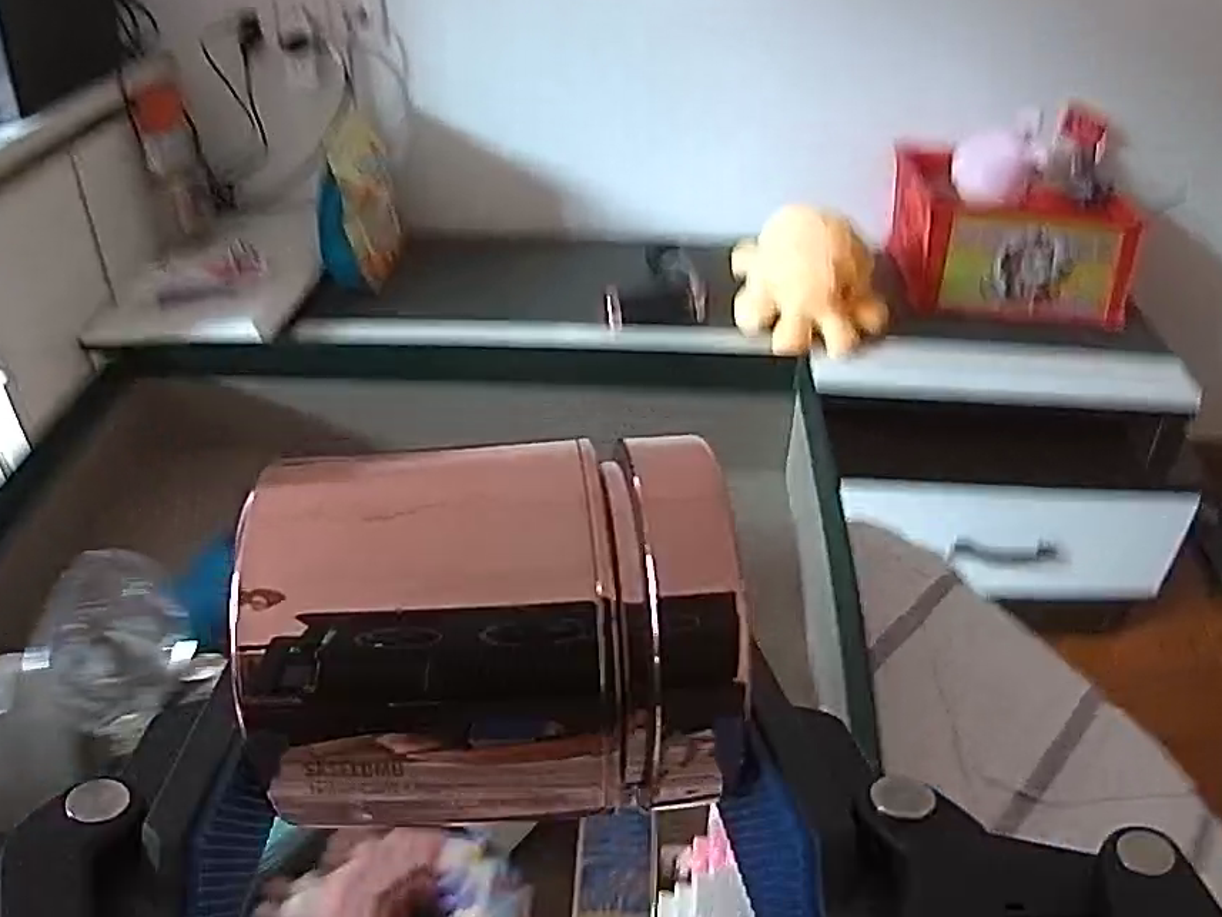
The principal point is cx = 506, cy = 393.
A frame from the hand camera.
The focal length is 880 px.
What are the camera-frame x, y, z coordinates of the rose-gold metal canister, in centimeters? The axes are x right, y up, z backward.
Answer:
(-0.4, -2.3, -9.0)
